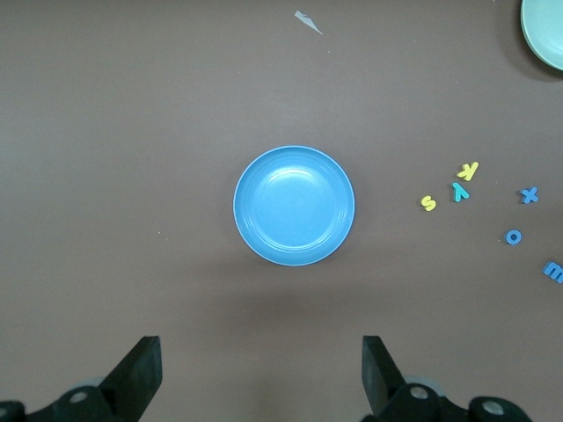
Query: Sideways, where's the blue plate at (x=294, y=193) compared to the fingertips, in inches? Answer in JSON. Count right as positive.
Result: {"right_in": 1.0}
